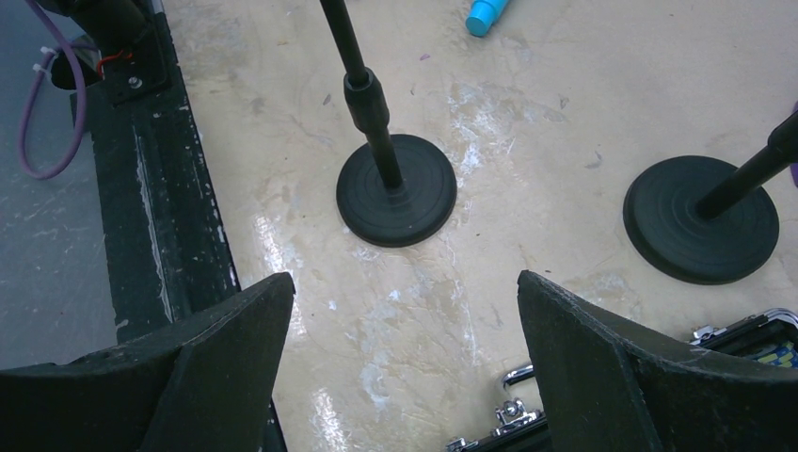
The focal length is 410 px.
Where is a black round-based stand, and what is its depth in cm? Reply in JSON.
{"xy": [699, 209], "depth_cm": 31.7}
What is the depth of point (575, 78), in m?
0.400
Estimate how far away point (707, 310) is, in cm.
30.8
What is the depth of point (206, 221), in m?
0.390
